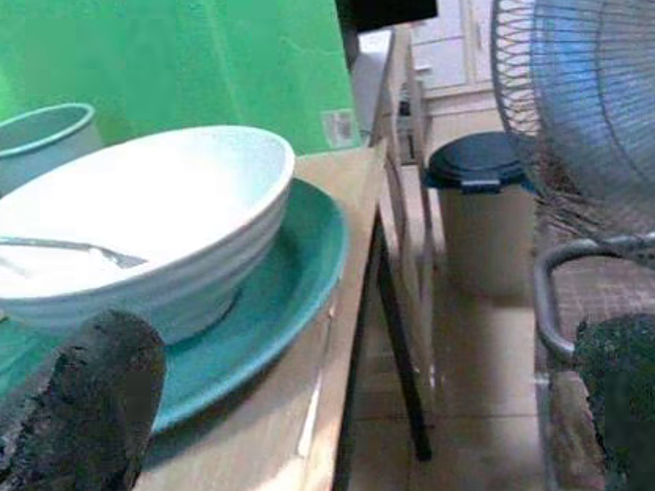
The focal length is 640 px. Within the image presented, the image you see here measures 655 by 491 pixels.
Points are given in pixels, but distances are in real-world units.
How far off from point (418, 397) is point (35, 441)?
904 millimetres

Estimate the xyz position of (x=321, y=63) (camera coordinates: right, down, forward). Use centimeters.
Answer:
(-0.4, -12.2, 44.0)

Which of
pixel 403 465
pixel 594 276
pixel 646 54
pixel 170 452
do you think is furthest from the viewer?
pixel 403 465

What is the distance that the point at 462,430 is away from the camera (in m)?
1.01

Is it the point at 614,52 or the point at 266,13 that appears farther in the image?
the point at 614,52

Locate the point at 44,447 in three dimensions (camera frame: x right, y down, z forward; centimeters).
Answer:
(-2.9, 2.1, 6.4)

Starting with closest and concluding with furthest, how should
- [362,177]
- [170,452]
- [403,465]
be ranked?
[170,452]
[362,177]
[403,465]

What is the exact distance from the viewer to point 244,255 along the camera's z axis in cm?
25.6

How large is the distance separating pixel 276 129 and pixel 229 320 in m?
0.22

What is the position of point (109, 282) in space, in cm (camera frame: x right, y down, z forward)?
(-7.7, 1.3, 22.4)

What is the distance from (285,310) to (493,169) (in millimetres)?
919

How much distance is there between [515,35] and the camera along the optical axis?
21.59 inches

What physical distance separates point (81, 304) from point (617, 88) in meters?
0.47

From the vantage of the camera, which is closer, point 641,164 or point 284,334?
point 284,334

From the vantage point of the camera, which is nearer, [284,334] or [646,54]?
[284,334]

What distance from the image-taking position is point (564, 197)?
0.70 meters

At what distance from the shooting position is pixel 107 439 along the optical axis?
77mm

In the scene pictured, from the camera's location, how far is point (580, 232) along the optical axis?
0.73 metres

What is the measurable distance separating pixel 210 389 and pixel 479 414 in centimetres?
90.1

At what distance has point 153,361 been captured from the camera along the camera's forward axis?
95 mm

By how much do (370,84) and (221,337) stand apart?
33.9 centimetres

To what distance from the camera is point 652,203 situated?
0.64 meters

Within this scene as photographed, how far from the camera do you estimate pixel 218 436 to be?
0.761ft
